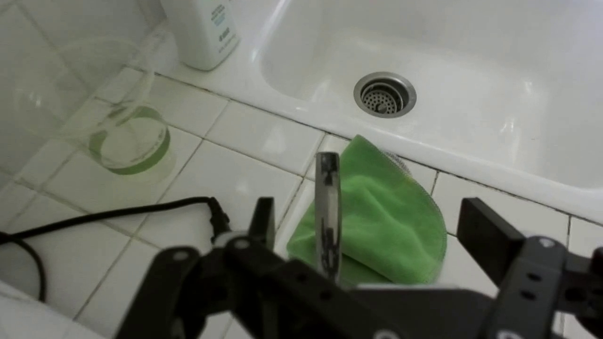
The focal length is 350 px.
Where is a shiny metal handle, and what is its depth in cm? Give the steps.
Position in the image: (327, 191)
Opposite edges: (315, 217), (340, 217)
Apparent size = 340 - 315 = 25 px
Physical size ≈ 1.2 cm
Depth = focal length * physical size / apparent size = 350 * 1.2 / 25 = 16.8 cm
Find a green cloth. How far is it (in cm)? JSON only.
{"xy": [392, 220], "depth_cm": 28.1}
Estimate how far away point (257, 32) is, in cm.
43.4
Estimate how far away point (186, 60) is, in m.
0.393
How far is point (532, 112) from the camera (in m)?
0.586
